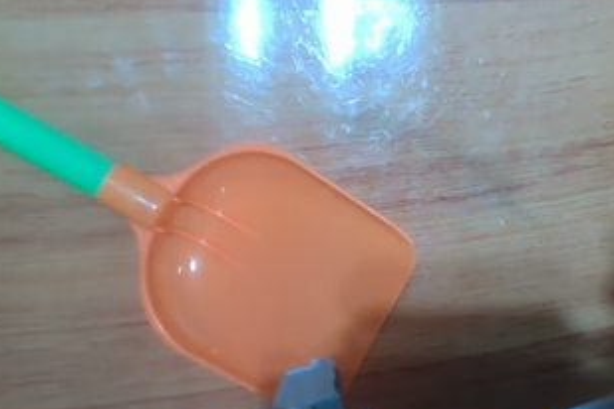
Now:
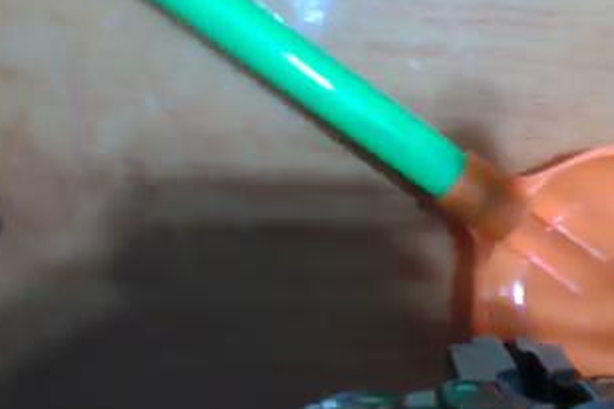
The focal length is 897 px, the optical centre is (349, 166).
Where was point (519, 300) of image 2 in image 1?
[193, 277]
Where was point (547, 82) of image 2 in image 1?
[205, 104]
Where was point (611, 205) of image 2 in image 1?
[250, 194]
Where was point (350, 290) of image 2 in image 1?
[68, 288]
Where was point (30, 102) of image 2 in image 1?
out of view
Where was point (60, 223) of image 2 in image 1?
out of view
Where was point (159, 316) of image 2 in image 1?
out of view
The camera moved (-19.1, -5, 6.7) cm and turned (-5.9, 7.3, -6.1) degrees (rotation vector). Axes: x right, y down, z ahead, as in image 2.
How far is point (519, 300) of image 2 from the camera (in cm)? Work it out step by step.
Match in image 1: (193, 277)
Lens distortion: small
With the camera's turn undone = (193, 277) rotated by (5.9, -7.3, 6.1) degrees = (67, 162)
Disparity in x = 67 − 519 = -452 px
Pixels from centre = 67 − 349 = -282 px
Depth = (focal length × move right − pixels from centre × move ahead) ÷ disparity = (897 × (-19.1) − (-282) × 6.7) ÷ (-452) = (-17132.7 − (-1889.4)) ÷ (-452) = -15243.3 ÷ (-452) = 33.7 cm
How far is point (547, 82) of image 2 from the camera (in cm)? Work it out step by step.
Match in image 1: (205, 104)
Lens distortion: small
With the camera's turn undone = (205, 104) rotated by (5.9, -7.3, 6.1) degrees = (95, -15)
Disparity in x = 95 − 547 = -452 px
Pixels from centre = 95 − 349 = -254 px
Depth = (focal length × move right − pixels from centre × move ahead) ÷ disparity = (897 × (-19.1) − (-254) × 6.7) ÷ (-452) = (-17132.7 − (-1701.8)) ÷ (-452) = -15430.9 ÷ (-452) = 34.1 cm
